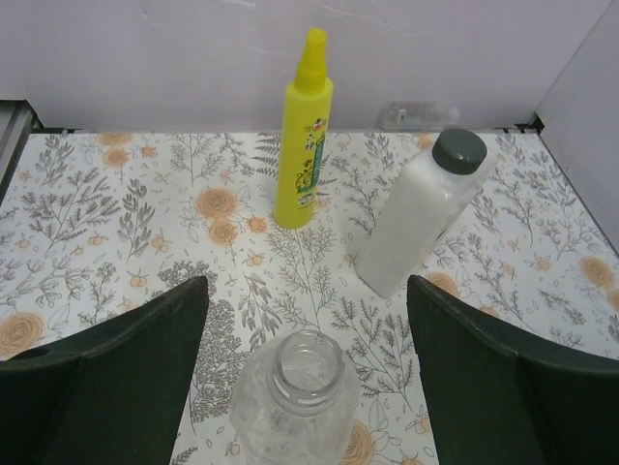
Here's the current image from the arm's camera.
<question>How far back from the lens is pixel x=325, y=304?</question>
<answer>approx. 0.379 meters</answer>
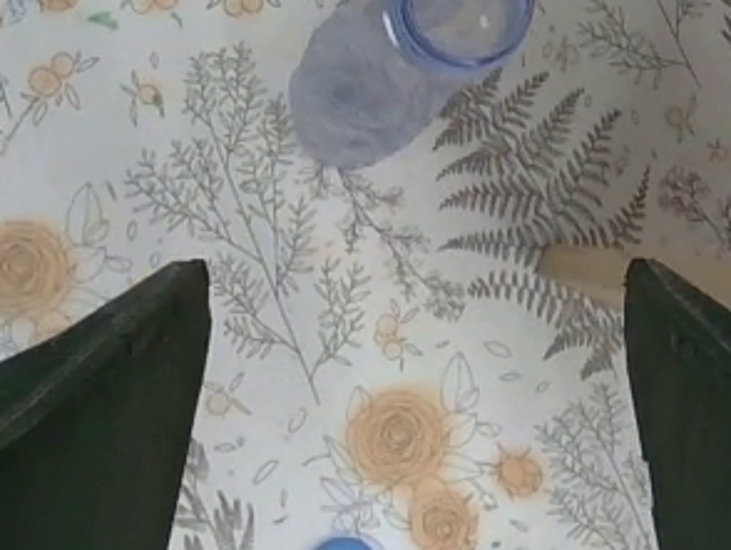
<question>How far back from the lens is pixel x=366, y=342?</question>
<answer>approx. 0.425 meters</answer>
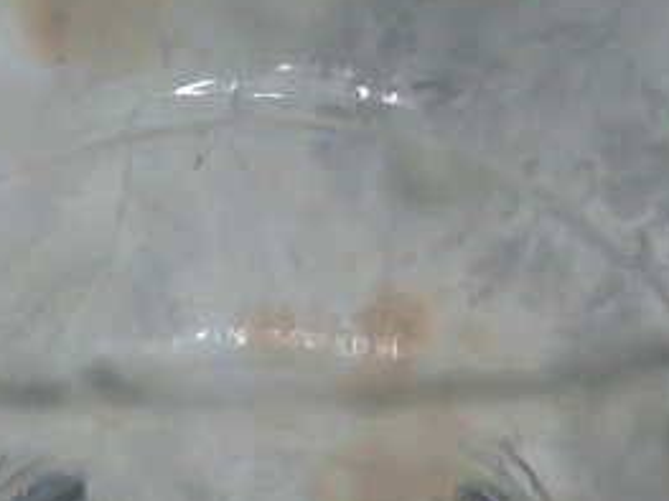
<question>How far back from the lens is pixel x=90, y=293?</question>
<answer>approx. 0.284 meters</answer>
